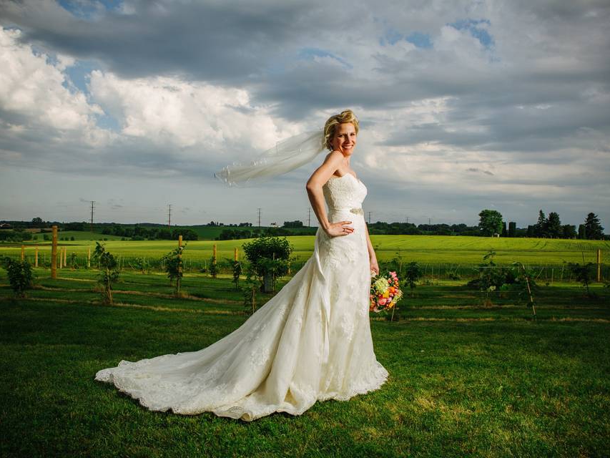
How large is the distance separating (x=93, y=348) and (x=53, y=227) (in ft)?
58.1

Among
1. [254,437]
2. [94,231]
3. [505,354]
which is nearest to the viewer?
[254,437]

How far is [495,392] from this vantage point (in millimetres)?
5580

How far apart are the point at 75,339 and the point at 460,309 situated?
455 inches

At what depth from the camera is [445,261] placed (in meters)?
32.3

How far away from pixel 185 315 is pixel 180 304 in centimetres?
276

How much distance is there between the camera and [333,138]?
556 centimetres

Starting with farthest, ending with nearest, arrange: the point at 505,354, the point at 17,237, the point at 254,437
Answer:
the point at 17,237, the point at 505,354, the point at 254,437

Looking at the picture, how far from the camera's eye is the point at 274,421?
4.51m

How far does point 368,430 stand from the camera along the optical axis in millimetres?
4367

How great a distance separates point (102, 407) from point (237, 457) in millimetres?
1848

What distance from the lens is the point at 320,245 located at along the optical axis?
5460 millimetres

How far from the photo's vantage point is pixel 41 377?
5.69 meters

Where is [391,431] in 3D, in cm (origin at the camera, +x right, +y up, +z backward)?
(85, -199, -436)

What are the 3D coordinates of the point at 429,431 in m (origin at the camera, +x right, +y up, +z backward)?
(1.23, -2.00, -4.40)

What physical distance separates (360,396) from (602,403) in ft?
9.36

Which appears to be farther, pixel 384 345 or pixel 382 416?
pixel 384 345

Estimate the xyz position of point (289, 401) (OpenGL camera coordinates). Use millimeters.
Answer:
(-174, -1910, -4942)

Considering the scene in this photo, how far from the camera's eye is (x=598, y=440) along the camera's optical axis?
424 cm

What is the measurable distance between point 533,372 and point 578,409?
151 cm

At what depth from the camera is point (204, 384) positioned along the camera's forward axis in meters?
5.20

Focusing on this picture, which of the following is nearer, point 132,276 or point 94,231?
point 132,276
